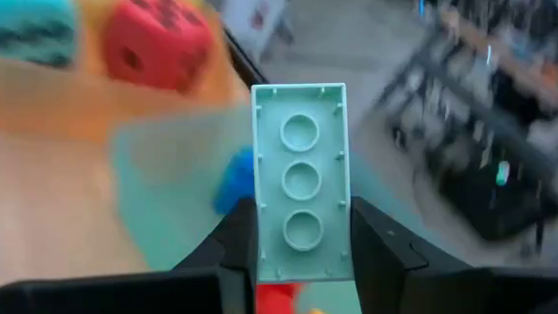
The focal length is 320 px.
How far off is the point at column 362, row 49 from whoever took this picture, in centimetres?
351.2 centimetres from the camera.
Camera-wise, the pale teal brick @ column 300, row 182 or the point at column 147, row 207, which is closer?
The pale teal brick @ column 300, row 182 is the nearer one.
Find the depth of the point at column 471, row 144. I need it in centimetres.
The camera is 228.9 centimetres from the point at column 471, row 144.
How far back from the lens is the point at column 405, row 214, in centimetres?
I'd say 27.1 centimetres.
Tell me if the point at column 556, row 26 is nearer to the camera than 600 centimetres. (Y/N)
Y.
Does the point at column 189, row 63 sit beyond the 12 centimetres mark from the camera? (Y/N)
Y.
